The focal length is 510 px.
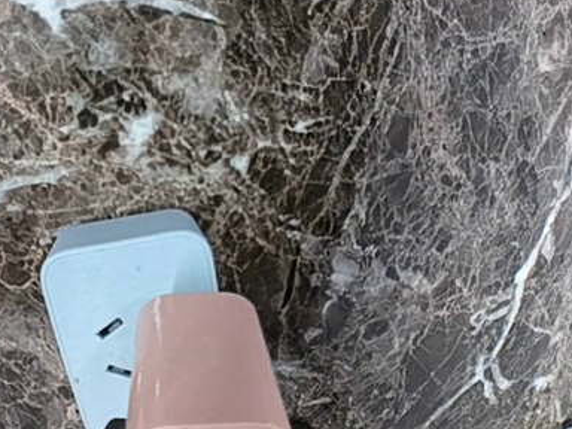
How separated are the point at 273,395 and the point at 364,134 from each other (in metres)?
0.098

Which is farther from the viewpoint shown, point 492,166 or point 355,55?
point 492,166

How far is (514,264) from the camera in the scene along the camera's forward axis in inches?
7.63

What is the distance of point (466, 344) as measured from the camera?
19.8 cm

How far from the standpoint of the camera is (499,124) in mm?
173

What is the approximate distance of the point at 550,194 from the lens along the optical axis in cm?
19.0

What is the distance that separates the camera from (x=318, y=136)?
0.503 ft

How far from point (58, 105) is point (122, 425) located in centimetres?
8.8

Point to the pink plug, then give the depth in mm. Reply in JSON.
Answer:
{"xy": [201, 413], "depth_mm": 72}

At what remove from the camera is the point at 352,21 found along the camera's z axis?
14.6 centimetres

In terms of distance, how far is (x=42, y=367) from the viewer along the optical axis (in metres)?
0.148

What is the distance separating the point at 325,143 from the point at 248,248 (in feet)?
0.130

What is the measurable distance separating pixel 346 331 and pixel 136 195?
8.7cm

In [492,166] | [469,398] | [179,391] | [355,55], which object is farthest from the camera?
[469,398]

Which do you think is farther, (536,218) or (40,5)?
(536,218)

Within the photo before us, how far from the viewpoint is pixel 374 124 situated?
0.158m

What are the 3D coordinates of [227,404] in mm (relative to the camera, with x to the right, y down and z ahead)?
(-8, 29, 74)

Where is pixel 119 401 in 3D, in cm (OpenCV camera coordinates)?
(-4.4, 5.2, 12.9)
